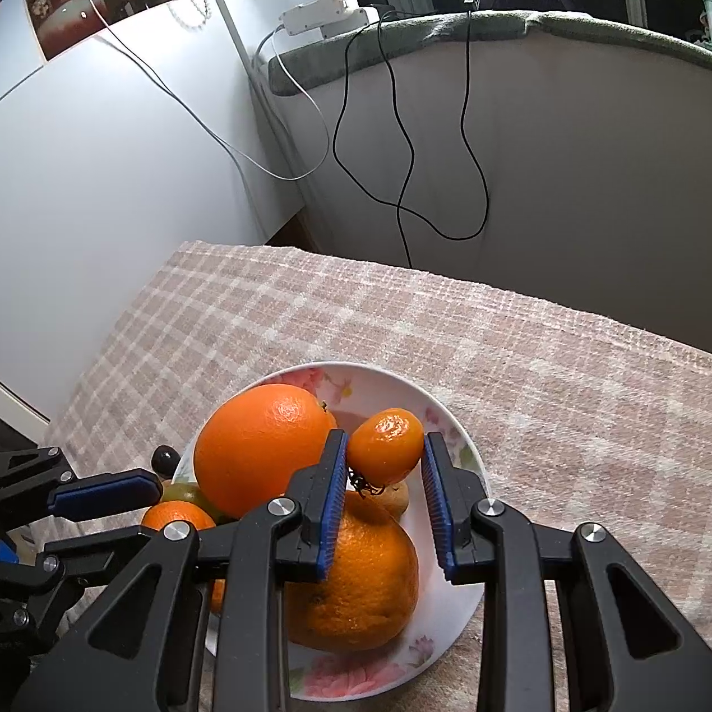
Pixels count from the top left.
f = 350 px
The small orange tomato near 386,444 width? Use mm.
26 mm
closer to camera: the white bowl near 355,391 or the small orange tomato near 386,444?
the small orange tomato
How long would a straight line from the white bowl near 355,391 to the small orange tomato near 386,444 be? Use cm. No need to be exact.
8 cm
